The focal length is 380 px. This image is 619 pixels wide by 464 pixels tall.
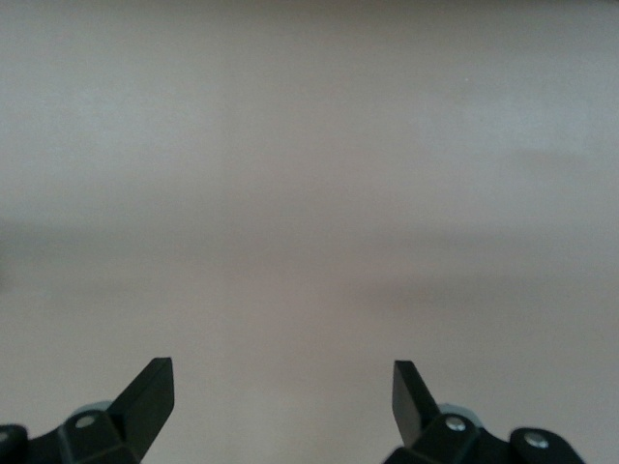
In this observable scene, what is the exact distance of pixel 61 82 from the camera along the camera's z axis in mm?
515

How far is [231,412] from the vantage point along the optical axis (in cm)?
61.9

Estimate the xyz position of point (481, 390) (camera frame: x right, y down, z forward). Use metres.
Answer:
(0.285, 0.264, 0.625)

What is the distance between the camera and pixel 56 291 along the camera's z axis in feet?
1.874

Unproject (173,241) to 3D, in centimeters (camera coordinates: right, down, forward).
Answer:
(-20.8, 1.2, 56.2)

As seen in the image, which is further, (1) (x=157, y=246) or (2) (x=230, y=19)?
(1) (x=157, y=246)

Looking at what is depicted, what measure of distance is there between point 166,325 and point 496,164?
0.563 m

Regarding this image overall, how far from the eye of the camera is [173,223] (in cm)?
55.7

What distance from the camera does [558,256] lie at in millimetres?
586

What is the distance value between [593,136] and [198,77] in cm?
58.3

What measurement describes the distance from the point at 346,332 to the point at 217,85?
1.372 feet

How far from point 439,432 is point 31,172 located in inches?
25.03

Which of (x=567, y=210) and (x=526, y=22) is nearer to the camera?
(x=526, y=22)

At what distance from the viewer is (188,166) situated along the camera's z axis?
542mm

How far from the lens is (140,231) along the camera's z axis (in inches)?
21.96

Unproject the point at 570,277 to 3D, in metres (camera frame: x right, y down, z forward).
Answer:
(0.414, 0.071, 0.594)

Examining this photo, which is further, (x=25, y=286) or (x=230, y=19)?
(x=25, y=286)

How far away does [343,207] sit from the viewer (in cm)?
56.1

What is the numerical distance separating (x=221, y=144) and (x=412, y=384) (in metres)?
0.477

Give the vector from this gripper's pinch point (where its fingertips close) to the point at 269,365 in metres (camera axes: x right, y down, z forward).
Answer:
(-0.058, 0.155, 0.442)

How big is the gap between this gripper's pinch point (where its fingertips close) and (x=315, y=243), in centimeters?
40.9

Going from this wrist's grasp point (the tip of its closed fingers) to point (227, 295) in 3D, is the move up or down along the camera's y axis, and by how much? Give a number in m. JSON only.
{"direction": "down", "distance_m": 0.036}

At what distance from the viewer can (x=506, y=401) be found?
631mm

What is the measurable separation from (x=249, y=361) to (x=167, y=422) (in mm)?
178

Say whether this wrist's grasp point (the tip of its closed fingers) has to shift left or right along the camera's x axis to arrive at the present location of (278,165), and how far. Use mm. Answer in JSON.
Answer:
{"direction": "left", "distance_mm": 38}
